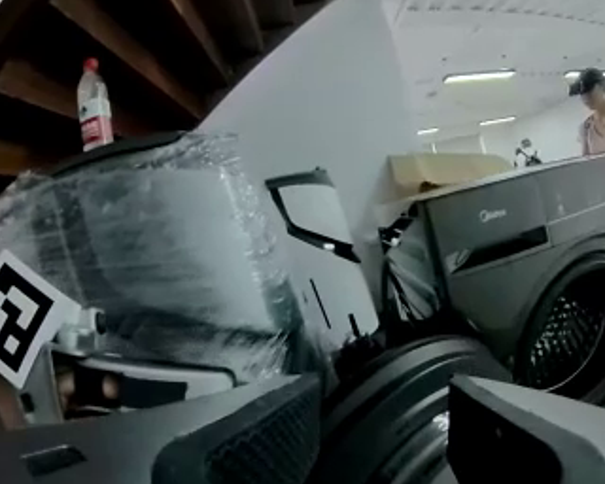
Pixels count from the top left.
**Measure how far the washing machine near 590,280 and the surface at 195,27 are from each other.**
About 1.65 metres.

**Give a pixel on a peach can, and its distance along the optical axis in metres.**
Not in the image.

